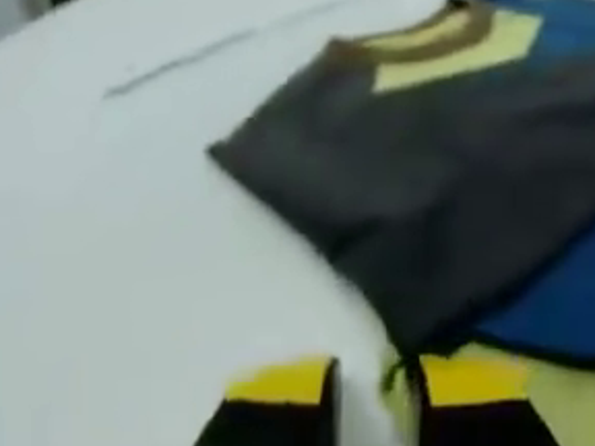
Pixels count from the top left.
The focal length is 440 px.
- I need the actual distance from the point at (x=104, y=232) to the point at (x=565, y=1), not the on-screen one. I need it in inches. Roughly is fine. Number only.
= 15
- From where this photo was taken, how far away is the garment @ (x=511, y=172)? I need it in inches. Roughly is fine. Number only.
= 6
- Between the table @ (x=3, y=308) and the point at (x=374, y=432), which is further from where the shot was taken?
= table @ (x=3, y=308)
